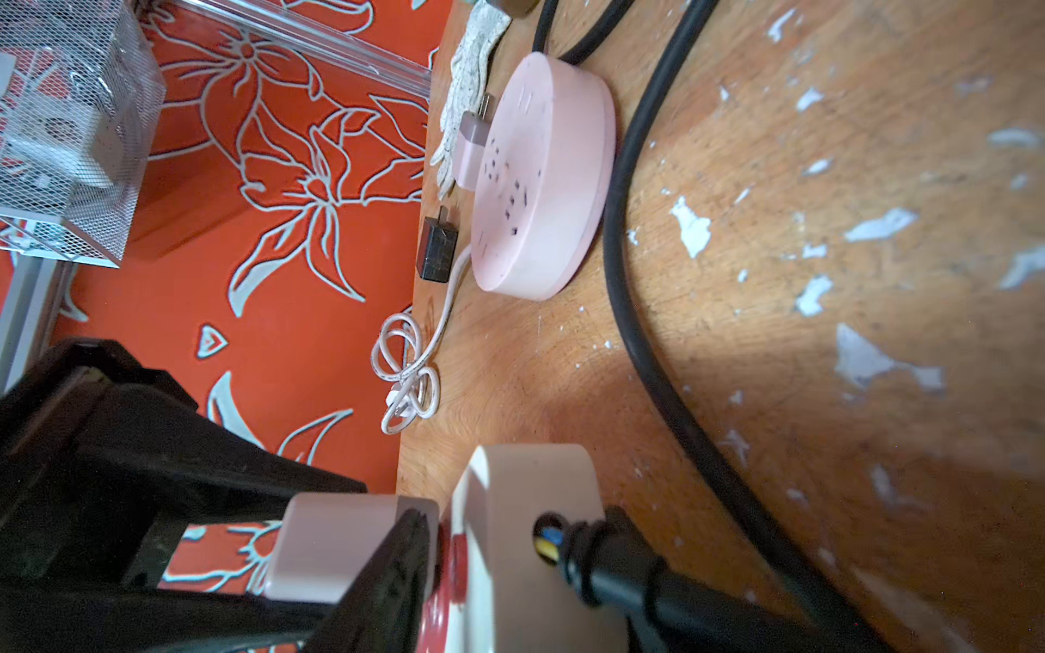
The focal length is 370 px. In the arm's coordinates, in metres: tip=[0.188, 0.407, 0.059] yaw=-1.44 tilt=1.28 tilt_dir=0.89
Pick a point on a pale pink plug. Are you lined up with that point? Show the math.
Pale pink plug: at (334, 543)
Where the gripper would land if it went straight down: (513, 527)
Gap right in the picture ≈ -0.025 m
Gap up in the picture ≈ -0.005 m
Picture right, in the arm's axes = (cos(yaw), sin(yaw)) = (cos(-1.44), sin(-1.44)) = (0.130, -0.991)
Picture up, in the arm's axes = (-sin(yaw), cos(yaw)) = (0.991, 0.130)
Move = gap right × picture right + gap up × picture up = -0.025 × (0.130, -0.991) + (-0.005) × (0.991, 0.130) = (-0.008, 0.024) m
Target = tip + move = (0.188, 0.407) + (-0.008, 0.024) = (0.180, 0.431) m
Length of the move = √((-0.008)² + 0.024²) = 0.025 m
Lined up (within 0.02 m)? 0.025 ≥ 0.02, so no
